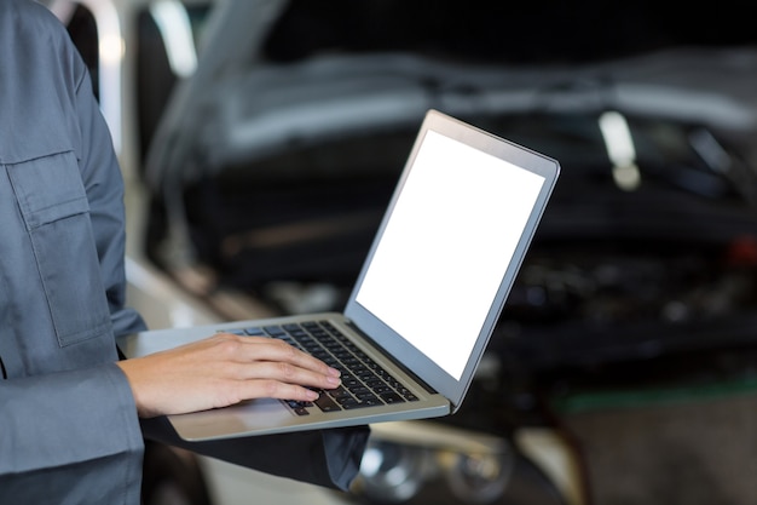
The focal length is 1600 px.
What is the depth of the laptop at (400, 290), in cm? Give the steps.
Endpoints: (178, 440), (556, 159)
True span ≈ 39.4 cm
Apparent span = √((556 − 178)² + (440 − 159)²) = 471 px
Depth = focal length × true span / apparent span = 1600 × 39.4 / 471 = 133.8 cm
